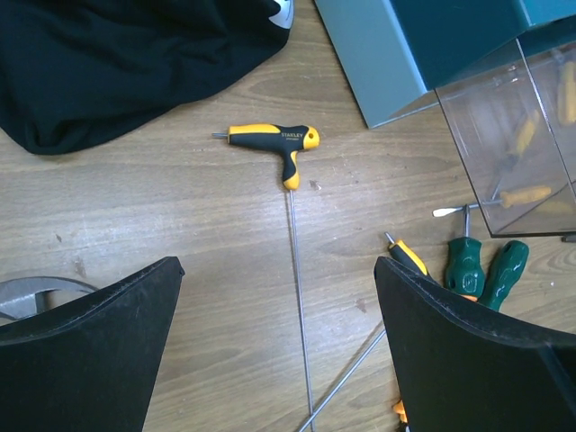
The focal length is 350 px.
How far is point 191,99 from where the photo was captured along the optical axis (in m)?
0.27

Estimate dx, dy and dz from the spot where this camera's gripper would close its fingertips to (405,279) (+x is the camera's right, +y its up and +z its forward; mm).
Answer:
(43, 0, -37)

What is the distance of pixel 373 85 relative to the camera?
30.5cm

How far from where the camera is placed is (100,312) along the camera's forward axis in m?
0.09

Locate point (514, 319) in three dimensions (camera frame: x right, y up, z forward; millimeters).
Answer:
(52, -23, 81)

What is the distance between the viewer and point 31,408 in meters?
0.07

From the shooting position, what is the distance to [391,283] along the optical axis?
12.5 centimetres

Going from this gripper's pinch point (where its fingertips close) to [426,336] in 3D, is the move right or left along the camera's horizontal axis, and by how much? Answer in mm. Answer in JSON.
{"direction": "right", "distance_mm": 43}

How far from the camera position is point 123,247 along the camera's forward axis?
0.831ft

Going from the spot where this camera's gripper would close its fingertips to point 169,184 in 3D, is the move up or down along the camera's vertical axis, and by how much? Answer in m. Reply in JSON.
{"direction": "up", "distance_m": 0.047}

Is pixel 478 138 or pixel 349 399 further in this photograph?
pixel 349 399

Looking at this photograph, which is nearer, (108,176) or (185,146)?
(108,176)

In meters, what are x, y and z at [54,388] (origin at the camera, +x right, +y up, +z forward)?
(-0.049, -0.035, 0.072)

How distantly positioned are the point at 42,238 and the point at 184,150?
11.5 centimetres

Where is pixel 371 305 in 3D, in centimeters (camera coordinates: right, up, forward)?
(7.3, -7.7, 32.0)

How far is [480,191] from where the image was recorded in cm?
26.2

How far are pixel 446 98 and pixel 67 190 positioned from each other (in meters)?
0.28

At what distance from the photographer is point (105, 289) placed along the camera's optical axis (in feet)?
0.35

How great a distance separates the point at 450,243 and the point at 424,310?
0.954 feet

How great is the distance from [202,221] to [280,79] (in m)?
0.14

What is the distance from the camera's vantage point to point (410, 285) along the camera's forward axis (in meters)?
0.11

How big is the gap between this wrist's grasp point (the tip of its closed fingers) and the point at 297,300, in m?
0.15

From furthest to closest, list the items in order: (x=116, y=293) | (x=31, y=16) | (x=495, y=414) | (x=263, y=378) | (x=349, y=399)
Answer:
(x=349, y=399), (x=263, y=378), (x=31, y=16), (x=116, y=293), (x=495, y=414)

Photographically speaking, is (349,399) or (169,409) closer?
(169,409)

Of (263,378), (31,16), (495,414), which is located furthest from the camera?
(263,378)

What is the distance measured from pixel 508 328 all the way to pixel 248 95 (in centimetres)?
27.4

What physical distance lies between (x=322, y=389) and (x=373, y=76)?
0.27 m
